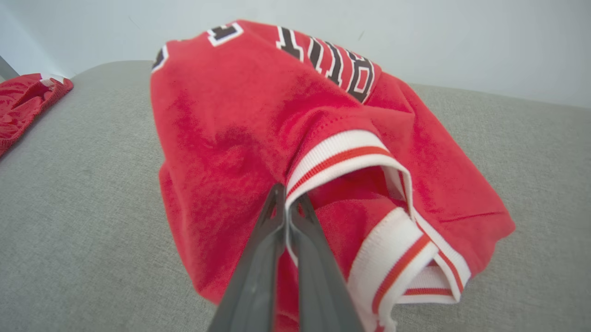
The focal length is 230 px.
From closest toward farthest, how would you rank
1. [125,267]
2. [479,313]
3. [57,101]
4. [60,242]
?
[479,313] → [125,267] → [60,242] → [57,101]

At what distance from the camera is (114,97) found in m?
0.325

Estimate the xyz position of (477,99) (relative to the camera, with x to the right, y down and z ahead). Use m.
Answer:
(0.193, -0.089, 0.235)

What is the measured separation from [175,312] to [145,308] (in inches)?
0.90

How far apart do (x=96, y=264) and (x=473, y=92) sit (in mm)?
397

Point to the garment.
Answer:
(258, 120)

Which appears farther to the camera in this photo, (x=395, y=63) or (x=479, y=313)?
(x=395, y=63)

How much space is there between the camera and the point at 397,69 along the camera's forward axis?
450 mm

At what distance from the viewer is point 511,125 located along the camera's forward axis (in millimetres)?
205

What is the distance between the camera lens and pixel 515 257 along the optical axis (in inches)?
5.37

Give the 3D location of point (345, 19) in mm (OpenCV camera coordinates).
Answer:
(91, -307, 415)

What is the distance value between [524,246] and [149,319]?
0.816 ft

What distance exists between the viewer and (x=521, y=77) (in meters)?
0.385

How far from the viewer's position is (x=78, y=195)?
212mm

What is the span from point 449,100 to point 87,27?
948mm

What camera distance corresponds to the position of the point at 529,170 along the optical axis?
0.562 feet

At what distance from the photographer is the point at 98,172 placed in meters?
0.225

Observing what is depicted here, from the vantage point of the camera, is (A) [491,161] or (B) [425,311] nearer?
(B) [425,311]
